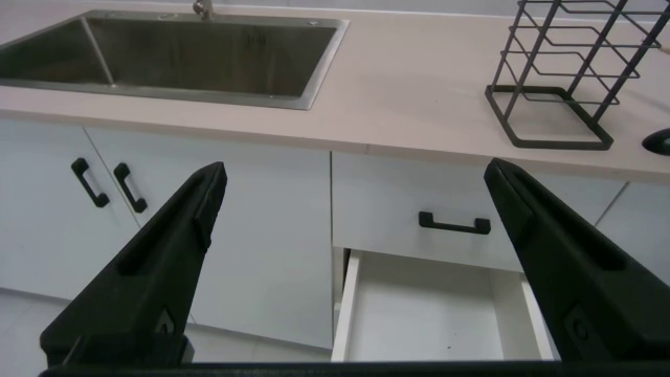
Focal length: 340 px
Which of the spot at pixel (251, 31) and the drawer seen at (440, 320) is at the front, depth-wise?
The drawer seen at (440, 320) is closer.
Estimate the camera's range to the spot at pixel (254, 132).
The camera is 43.9 cm from the spot at pixel (254, 132).
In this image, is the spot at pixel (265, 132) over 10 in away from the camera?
yes
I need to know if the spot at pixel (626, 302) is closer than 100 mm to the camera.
yes
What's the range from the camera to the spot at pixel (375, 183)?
Maybe 48.1 cm.
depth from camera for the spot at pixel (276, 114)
Its depth is about 47.3 cm.
